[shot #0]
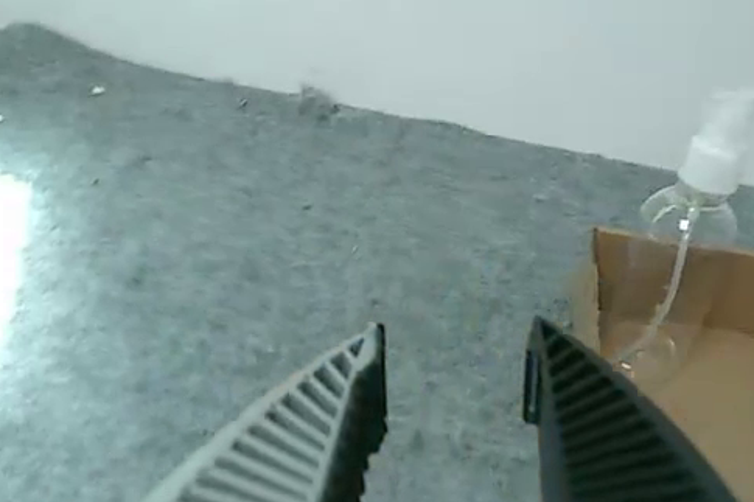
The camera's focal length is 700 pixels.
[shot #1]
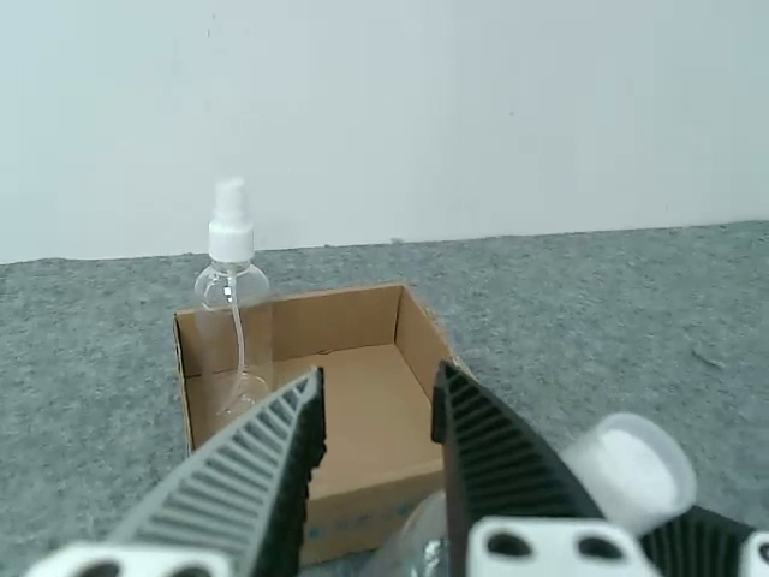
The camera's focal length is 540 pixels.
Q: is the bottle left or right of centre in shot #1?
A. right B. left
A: B
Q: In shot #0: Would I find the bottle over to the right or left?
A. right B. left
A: A
